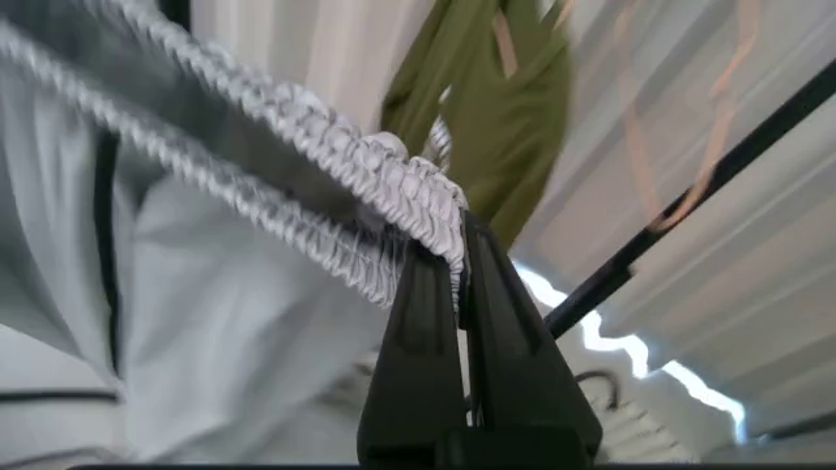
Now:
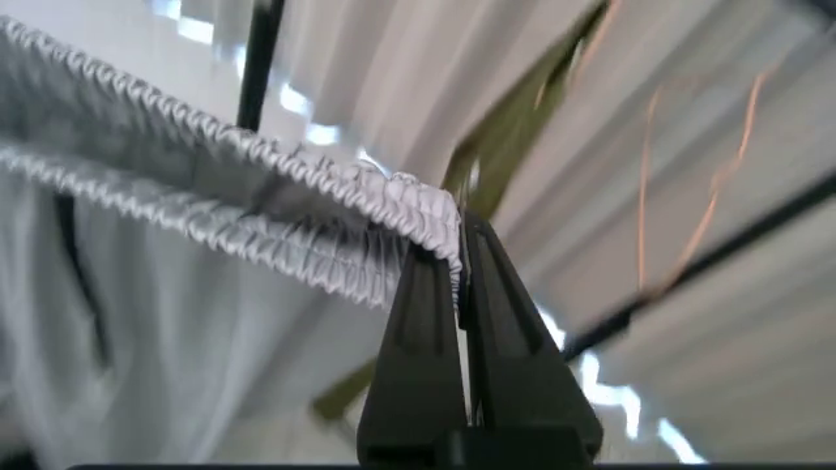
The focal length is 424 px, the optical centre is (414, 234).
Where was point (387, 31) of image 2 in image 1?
out of view
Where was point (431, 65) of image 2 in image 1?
[376, 23]
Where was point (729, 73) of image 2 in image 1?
out of view
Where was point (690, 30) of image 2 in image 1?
out of view
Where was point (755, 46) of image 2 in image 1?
out of view
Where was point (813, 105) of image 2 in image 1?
out of view
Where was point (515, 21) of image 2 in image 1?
out of view
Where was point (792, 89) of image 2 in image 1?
out of view
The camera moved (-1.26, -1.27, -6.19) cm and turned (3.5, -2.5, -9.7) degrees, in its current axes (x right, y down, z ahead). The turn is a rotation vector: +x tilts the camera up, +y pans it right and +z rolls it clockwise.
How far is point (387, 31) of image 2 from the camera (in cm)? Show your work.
Same point in image 1: out of view, so can't triangulate
Depth by eye ≈ 135.0 cm
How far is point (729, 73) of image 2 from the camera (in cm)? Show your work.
Same point in image 1: out of view, so can't triangulate
Depth by eye ≈ 90.8 cm
